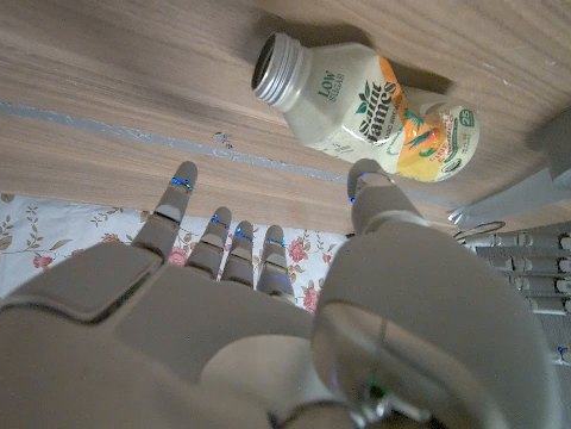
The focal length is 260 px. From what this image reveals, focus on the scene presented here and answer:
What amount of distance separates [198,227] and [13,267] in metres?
0.31

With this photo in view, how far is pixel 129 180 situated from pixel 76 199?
5.65 inches

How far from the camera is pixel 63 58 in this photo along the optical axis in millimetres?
169

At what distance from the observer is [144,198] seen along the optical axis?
16.72 inches

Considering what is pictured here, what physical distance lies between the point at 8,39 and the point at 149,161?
16.8 cm

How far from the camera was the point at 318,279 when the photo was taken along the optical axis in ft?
2.14

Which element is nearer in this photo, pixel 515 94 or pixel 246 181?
pixel 515 94

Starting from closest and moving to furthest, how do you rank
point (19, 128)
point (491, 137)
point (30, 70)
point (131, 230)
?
1. point (30, 70)
2. point (19, 128)
3. point (491, 137)
4. point (131, 230)

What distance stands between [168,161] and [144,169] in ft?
0.14

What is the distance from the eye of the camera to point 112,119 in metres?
0.23

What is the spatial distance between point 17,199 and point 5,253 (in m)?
0.09

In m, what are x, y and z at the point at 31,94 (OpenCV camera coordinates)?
(-0.214, -0.094, 0.193)

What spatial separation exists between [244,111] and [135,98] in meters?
0.10

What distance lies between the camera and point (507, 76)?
0.25m

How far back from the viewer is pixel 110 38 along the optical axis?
16.1cm

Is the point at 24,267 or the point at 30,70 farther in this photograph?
the point at 24,267

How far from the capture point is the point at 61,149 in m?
0.27

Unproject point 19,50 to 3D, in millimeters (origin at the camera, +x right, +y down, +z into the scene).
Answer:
(-184, -105, 158)

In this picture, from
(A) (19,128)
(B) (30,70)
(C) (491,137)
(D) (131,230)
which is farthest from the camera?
(D) (131,230)

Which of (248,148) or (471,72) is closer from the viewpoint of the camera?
(471,72)

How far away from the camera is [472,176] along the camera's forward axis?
0.45 meters

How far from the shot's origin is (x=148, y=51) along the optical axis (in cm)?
17.4

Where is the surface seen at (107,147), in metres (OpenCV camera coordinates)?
(-0.203, -0.071, 0.273)
